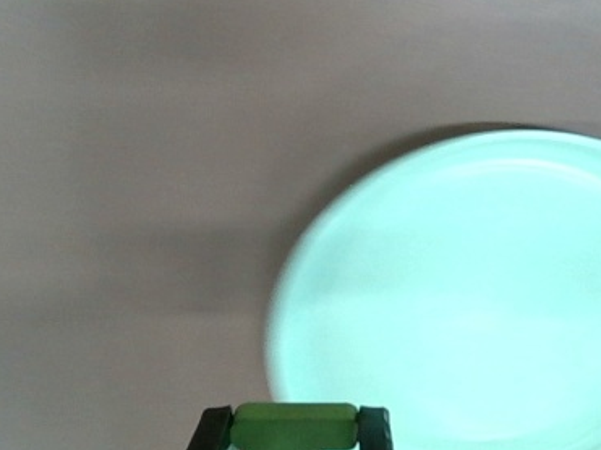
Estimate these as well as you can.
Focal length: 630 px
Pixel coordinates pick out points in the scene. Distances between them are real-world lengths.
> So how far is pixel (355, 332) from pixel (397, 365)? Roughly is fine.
Approximately 1 in.
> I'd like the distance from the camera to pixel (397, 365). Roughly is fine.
Approximately 11 in.
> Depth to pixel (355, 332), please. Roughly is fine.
Approximately 11 in.
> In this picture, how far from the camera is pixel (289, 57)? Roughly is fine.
Approximately 10 in.
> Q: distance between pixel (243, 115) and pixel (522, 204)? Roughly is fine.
Approximately 5 in.
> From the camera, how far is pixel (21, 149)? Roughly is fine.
Approximately 11 in.
